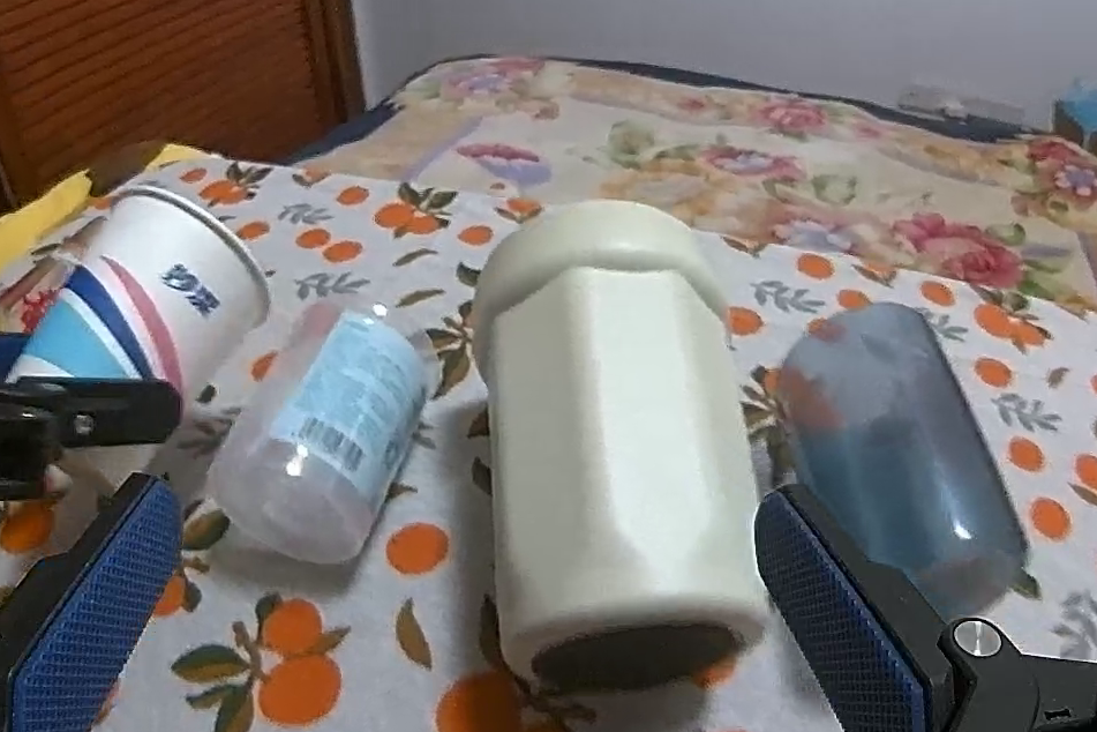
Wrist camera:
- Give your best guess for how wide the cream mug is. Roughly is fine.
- 7 cm
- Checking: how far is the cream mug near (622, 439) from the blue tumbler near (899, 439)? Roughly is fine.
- 9 cm
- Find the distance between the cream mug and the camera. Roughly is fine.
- 17 cm
